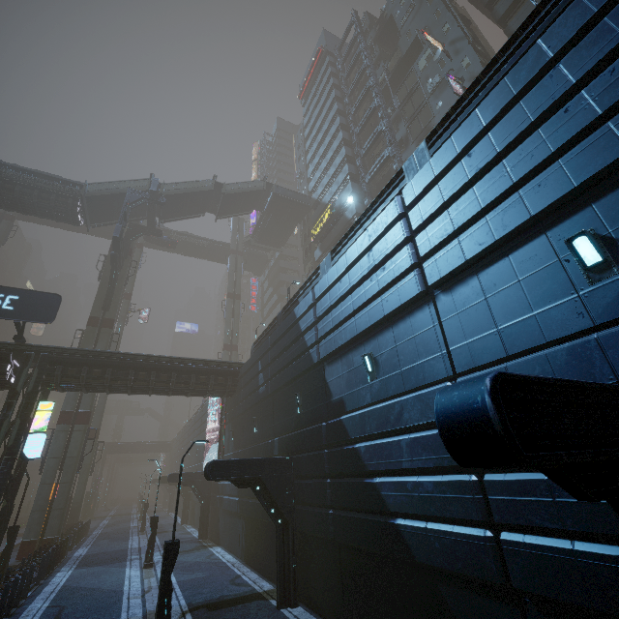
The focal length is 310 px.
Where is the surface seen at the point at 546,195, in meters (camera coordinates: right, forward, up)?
(4.40, 5.74, 2.11)

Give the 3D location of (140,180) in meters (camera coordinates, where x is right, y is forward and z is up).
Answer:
(-18.46, 33.84, 14.12)

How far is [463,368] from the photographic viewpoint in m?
6.97

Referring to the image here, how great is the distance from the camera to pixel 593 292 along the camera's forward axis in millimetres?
5059

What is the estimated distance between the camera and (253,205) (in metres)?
44.0

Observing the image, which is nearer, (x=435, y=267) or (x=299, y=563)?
(x=435, y=267)

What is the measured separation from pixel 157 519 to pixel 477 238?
2269 centimetres

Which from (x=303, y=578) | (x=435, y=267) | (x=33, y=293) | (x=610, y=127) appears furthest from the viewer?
(x=33, y=293)

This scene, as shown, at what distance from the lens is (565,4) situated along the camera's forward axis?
643 cm

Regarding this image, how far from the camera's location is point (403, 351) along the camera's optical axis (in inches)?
344

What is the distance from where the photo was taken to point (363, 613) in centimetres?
857

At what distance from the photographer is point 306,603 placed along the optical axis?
36.7ft

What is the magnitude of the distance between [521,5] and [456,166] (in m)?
28.0

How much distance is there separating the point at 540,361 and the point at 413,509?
4.57 metres

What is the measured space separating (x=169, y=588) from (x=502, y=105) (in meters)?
16.3

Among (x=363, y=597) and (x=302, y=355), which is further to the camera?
(x=302, y=355)

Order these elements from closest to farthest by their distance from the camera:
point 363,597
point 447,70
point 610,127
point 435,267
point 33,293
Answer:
point 610,127 → point 435,267 → point 363,597 → point 33,293 → point 447,70

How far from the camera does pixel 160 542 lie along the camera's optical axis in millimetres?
25344

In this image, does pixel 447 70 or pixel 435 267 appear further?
pixel 447 70

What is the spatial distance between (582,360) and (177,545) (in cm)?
1257

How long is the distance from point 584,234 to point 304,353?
10937mm

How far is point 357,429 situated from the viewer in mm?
9750

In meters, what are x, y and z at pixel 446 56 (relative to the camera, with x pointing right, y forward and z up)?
(12.04, 27.22, 22.24)
